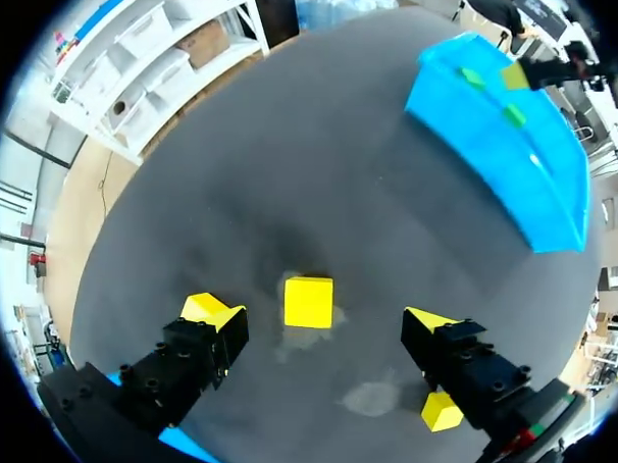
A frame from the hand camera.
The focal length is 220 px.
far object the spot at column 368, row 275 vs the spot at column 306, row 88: the spot at column 306, row 88
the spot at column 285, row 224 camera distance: 17.0 centimeters
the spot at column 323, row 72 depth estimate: 19.5 centimeters
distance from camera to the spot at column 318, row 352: 15.2 centimeters
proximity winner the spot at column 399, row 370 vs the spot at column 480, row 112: the spot at column 480, row 112
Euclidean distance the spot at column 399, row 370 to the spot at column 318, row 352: 7.1 centimeters
